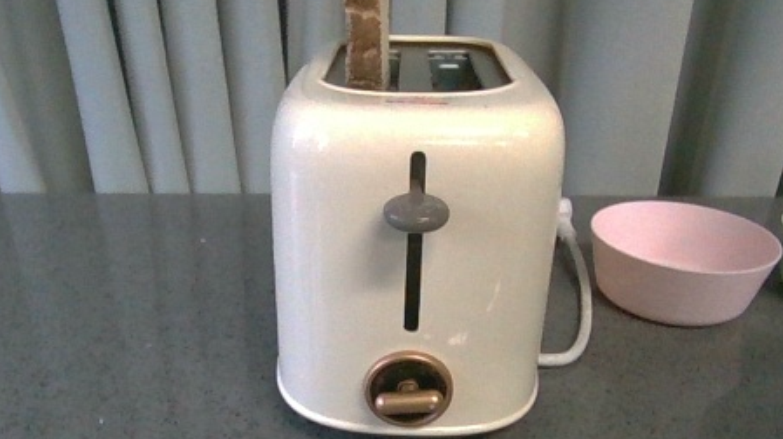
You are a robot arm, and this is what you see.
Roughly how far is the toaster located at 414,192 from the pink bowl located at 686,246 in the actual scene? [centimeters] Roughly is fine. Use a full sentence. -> As the crow flies, the toaster located at 414,192 to the pink bowl located at 686,246 is 32 cm.
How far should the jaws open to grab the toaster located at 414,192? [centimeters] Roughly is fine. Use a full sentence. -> The estimated width of the toaster located at 414,192 is 12 cm.
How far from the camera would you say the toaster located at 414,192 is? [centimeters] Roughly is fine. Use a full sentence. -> The toaster located at 414,192 has a depth from the camera of 26 cm.
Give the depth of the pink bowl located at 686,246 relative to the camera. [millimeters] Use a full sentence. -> The pink bowl located at 686,246 sits 500 mm from the camera.
